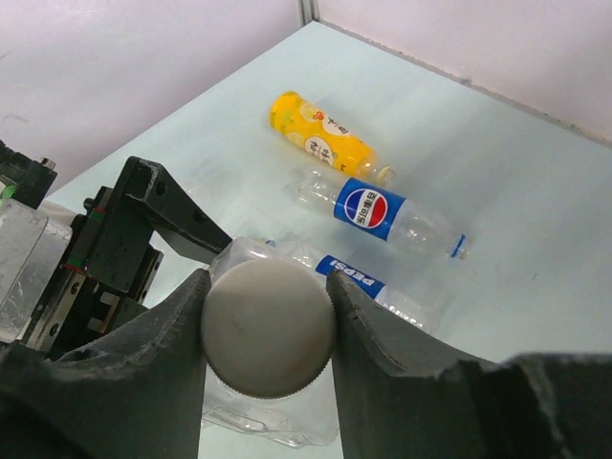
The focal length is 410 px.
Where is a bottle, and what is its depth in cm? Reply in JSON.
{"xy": [308, 128], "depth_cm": 59.4}
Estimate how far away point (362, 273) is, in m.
0.468
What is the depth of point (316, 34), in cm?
83.7
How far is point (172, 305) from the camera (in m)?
0.108
